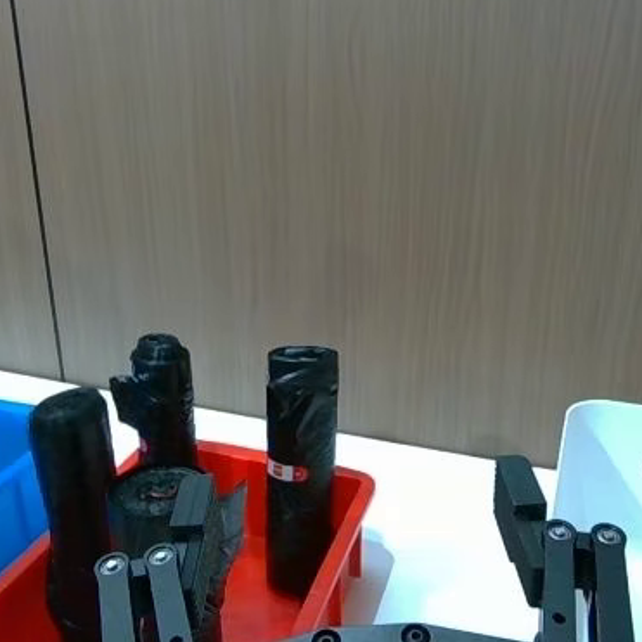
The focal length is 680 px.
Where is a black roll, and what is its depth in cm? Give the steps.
Pixel: (303, 376)
Edge pixels: (269, 470), (333, 472)
Size in the image = sqrt((333 - 269)^2 + (472 - 470)^2) = 64 px
Real size: about 4.1 cm
Distance from the camera = focal length * real size / size in the image = 680 * 4.1 / 64 = 43.6 cm
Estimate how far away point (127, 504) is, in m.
0.29
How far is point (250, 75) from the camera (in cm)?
57.9
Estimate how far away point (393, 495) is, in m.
0.57
